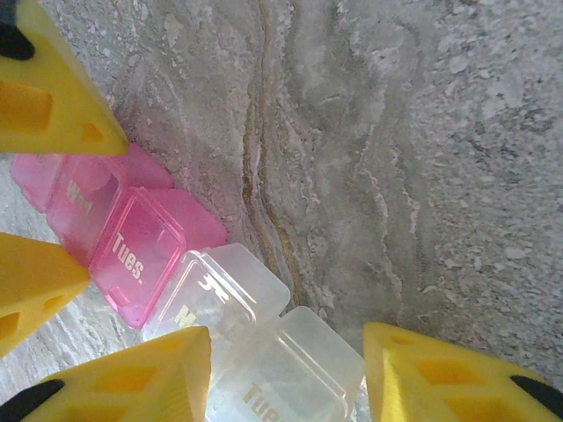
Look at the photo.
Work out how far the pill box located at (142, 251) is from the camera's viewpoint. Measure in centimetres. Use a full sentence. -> In this image, the depth of the pill box located at (142, 251) is roughly 10.1 cm.
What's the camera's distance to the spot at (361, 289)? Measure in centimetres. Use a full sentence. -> The distance from the camera to the spot at (361, 289) is 9.6 cm.
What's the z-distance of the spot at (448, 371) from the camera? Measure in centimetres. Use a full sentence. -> The z-distance from the camera to the spot at (448, 371) is 7.2 cm.
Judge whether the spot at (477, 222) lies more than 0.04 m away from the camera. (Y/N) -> Y
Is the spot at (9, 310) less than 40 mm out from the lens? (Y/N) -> N
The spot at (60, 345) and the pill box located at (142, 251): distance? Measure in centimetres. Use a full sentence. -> From the spot at (60, 345) to the pill box located at (142, 251) it is 11.0 cm.
